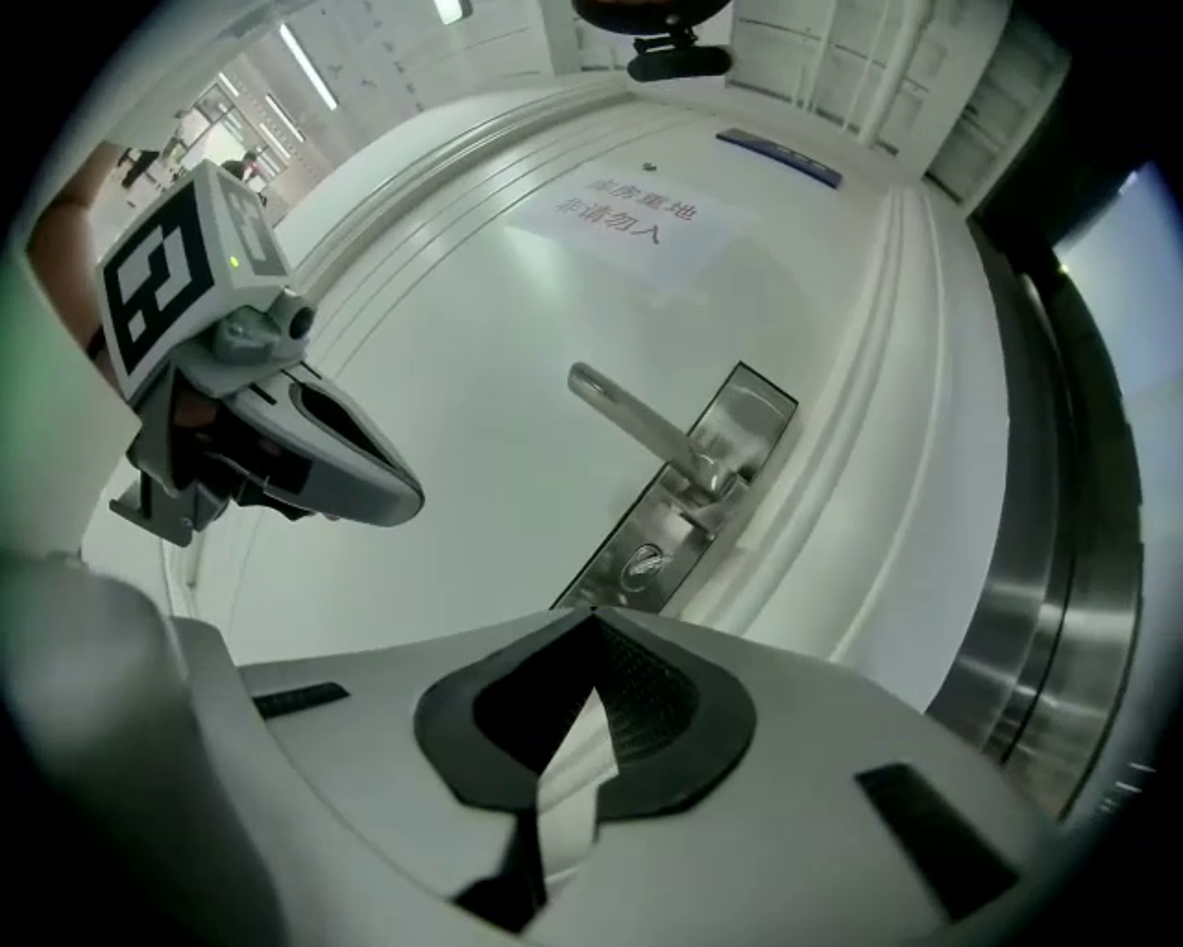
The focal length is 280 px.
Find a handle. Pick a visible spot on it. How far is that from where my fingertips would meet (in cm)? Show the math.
Where the fingertips would meet: pixel (577, 605), depth ≈ 10.7 cm
Handle: pixel (636, 428), depth ≈ 17.5 cm
Ahead = object depth − fingertip depth = 17.5 − 10.7 = 6.8 cm
Right of the fingertips ≈ 3.4 cm
Down from the fingertips ≈ -8.2 cm
Total distance = √(ahead² + right² + down²) = √(6.8² + 3.4² + (-8.2)²) = 11.2 cm
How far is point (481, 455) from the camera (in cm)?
25.6
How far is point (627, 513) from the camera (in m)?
0.228
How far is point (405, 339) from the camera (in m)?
0.306
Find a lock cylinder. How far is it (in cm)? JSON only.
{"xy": [644, 563], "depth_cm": 20.7}
